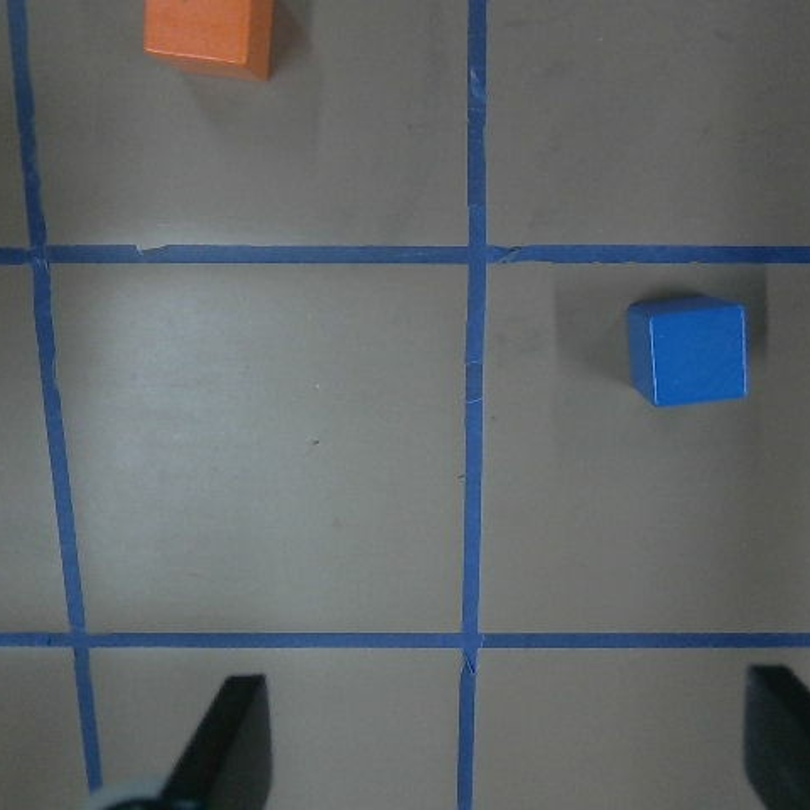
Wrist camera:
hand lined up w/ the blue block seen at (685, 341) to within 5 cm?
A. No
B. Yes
A
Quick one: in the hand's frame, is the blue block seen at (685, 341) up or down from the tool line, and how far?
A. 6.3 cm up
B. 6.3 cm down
A
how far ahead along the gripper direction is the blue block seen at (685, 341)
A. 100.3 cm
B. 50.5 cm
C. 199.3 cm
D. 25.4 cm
D
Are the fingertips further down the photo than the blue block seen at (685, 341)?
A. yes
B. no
A
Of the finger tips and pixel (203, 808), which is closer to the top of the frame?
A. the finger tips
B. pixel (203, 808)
A
